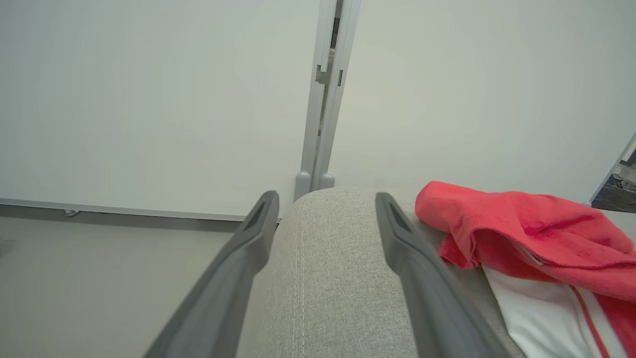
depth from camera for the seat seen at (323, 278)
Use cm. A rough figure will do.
23 cm.
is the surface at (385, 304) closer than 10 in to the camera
Yep
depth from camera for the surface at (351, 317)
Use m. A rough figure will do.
About 0.19 m from the camera.
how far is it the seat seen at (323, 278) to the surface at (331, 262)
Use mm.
Looks like 19 mm.
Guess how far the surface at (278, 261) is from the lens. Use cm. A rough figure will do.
The camera is 29 cm from the surface at (278, 261).
